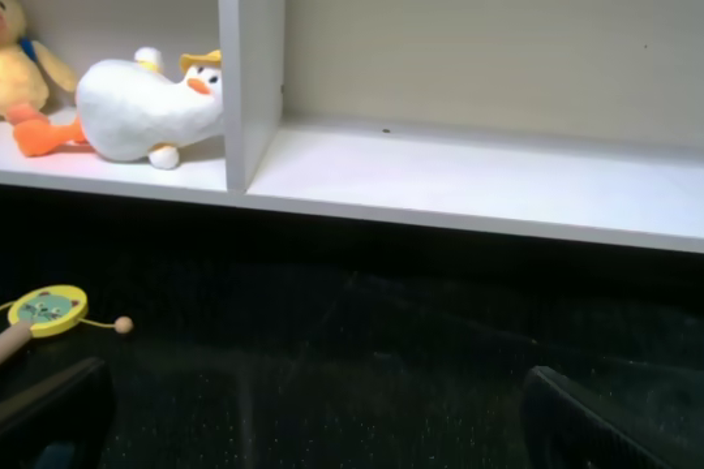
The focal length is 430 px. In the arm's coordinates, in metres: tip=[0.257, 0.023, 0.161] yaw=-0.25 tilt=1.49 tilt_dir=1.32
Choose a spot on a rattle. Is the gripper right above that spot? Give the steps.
Rattle: pixel (26, 318)
Spot straight below the gripper: below the picture
Gap right in the picture ≈ -0.204 m
Gap up in the picture ≈ 0.148 m
Picture right, in the arm's axes = (cos(yaw), sin(yaw)) = (cos(-0.25), sin(-0.25)) = (0.969, -0.247)
Picture up, in the arm's axes = (-sin(yaw), cos(yaw)) = (0.247, 0.969)
Move = gap right · picture right + gap up · picture up = -0.204 · (0.969, -0.247) + 0.148 · (0.247, 0.969) = (-0.161, 0.194) m
Target = tip + move = (0.257, 0.023) + (-0.161, 0.194) = (0.096, 0.217) m
Distance to move = √((-0.161)² + 0.194²) = 0.252 m
Lined up (within 0.02 m)? 0.252 ≥ 0.02, so no
